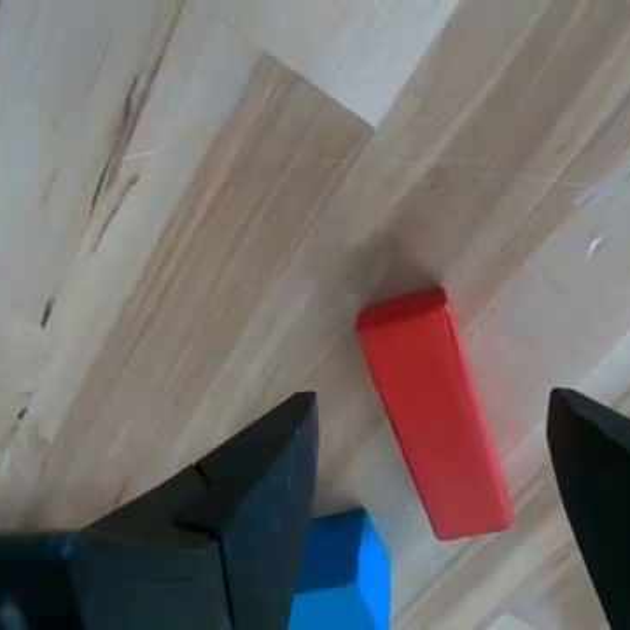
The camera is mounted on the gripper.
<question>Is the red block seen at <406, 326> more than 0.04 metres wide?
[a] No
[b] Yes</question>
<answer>[a] No</answer>
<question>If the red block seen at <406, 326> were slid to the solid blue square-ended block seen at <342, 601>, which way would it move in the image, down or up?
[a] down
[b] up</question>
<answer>[a] down</answer>
